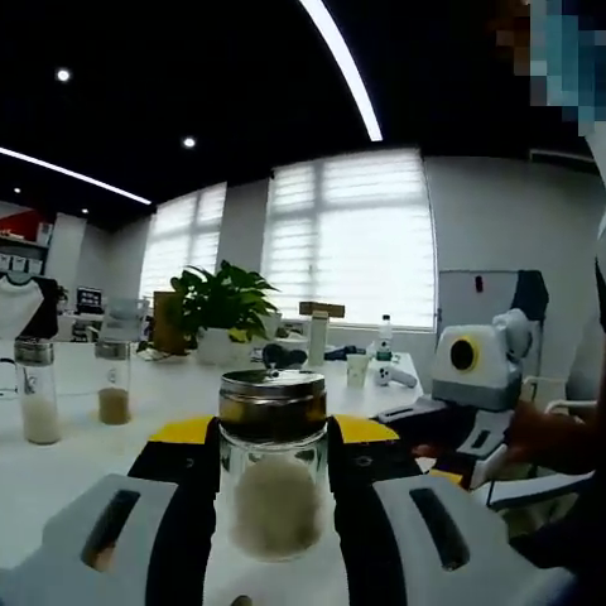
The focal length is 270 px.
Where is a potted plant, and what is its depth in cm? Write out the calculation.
Pixel: (224, 303)
Opposite edges: (178, 321), (271, 303)
Size in the image = sqrt((271 - 178)^2 + (321 - 303)^2) = 95 px
Physical size ≈ 32.0 cm
Depth = focal length * physical size / size in the image = 270 * 32.0 / 95 = 90.9 cm
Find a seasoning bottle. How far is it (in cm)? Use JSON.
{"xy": [111, 354], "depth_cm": 31.0}
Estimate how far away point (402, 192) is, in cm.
210.8
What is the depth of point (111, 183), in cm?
291.4
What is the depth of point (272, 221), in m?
2.765
